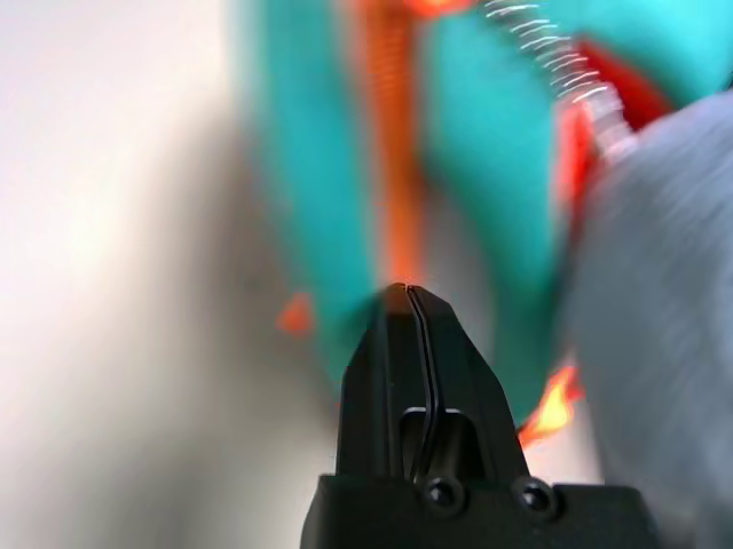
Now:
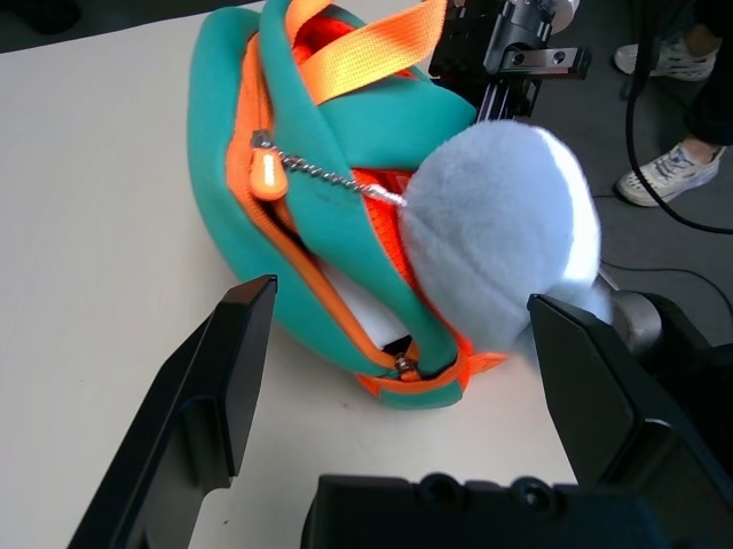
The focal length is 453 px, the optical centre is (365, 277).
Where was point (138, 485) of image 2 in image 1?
on the gripper
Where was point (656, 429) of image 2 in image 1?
on the gripper
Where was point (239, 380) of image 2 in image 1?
on the gripper
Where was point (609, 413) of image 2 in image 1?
on the gripper
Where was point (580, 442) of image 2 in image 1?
on the gripper
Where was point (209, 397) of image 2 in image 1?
on the gripper
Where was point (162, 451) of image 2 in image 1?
on the gripper
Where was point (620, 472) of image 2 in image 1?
on the gripper
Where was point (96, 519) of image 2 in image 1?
on the gripper
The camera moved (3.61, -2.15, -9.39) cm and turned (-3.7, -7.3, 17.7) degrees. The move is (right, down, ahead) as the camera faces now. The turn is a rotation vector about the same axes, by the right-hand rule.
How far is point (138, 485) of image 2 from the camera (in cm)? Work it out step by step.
Same point in image 1: it moves with the camera, so can't triangulate
Depth by eye ≈ 6.2 cm
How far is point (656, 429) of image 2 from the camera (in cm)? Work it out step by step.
Same point in image 1: it moves with the camera, so can't triangulate
Depth by eye ≈ 7.7 cm
